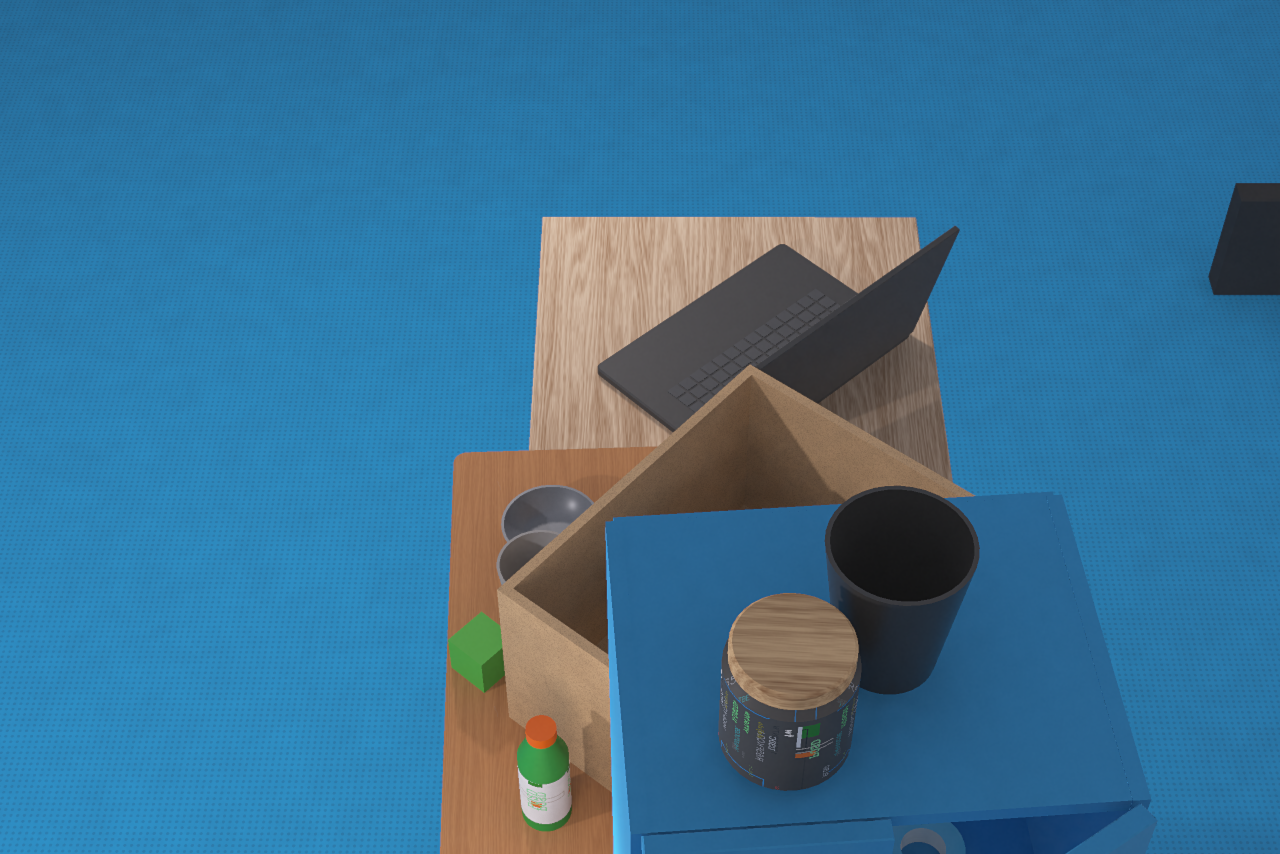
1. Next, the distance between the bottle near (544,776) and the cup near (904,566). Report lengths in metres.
0.77 m.
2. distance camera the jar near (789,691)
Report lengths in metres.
1.05 m.
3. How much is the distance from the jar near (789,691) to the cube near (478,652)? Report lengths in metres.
1.00 m.
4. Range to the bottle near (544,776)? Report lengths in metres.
1.86 m.
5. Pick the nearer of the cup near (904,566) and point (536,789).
The cup near (904,566).
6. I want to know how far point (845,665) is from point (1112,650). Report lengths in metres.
2.22 m.
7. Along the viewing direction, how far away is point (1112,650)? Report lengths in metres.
3.17 m.
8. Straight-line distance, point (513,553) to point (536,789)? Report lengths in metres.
0.29 m.
